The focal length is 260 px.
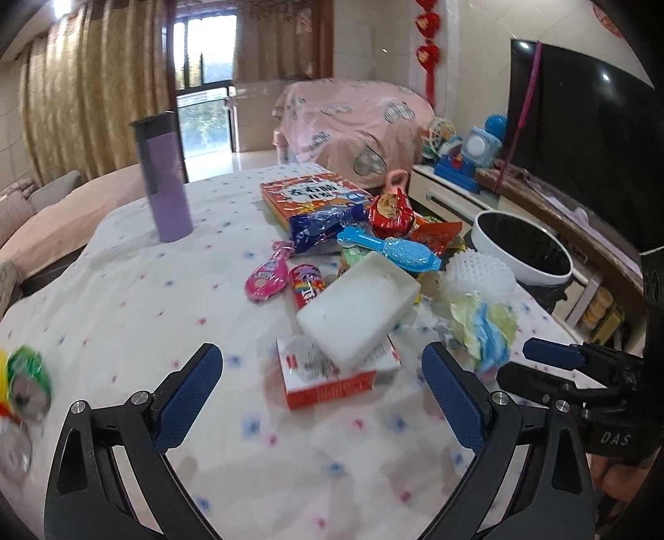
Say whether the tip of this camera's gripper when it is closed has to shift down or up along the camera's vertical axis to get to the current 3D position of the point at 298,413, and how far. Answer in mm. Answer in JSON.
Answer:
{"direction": "down", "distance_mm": 68}

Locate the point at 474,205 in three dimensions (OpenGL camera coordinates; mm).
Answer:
(732, 317, -1022)

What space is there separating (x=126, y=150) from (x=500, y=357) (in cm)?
243.1

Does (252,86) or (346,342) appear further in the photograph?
(252,86)

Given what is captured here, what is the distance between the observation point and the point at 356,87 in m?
1.59

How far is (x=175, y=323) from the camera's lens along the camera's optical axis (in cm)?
22.7

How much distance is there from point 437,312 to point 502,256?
0.15 m

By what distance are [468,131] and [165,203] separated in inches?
66.84

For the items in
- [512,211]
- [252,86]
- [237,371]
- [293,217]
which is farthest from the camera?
[252,86]

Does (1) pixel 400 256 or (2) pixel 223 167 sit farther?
(2) pixel 223 167

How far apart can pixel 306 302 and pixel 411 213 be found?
0.20 metres

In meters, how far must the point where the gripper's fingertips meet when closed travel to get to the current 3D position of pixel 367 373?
0.06

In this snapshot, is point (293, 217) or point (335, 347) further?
point (293, 217)

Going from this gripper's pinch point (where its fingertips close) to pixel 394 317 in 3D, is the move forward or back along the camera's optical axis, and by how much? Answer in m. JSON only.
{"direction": "forward", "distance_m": 0.031}

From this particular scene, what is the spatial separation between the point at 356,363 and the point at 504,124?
4.705ft

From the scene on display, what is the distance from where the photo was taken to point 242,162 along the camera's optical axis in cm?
281.9

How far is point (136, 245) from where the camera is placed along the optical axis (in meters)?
0.34

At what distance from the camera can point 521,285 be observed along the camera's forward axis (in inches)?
10.53

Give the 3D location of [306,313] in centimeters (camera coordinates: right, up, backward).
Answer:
(-0.8, -2.7, -16.8)

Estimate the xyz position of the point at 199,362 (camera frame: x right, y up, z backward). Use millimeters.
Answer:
(-47, -35, -89)

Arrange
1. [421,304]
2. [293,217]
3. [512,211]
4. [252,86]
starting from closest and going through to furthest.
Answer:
1. [421,304]
2. [293,217]
3. [512,211]
4. [252,86]

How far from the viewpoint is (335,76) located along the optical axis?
71.32 inches

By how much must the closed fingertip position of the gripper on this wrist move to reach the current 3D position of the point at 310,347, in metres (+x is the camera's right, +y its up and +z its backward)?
(-0.006, -0.020, -0.052)

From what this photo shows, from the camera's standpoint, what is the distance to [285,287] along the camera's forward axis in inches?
10.79

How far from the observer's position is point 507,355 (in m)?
0.15

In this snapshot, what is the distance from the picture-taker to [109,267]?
0.962ft

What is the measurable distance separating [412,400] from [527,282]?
24.6cm
